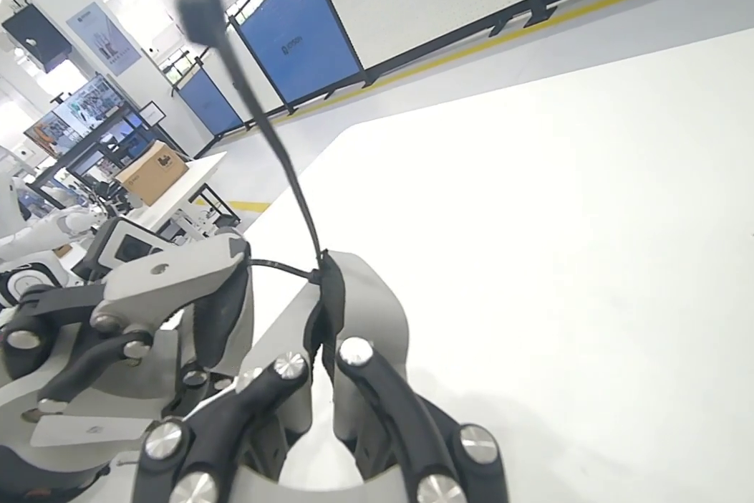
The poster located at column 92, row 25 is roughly 31.6 centimetres across.
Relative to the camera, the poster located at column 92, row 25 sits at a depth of 279.8 centimetres.
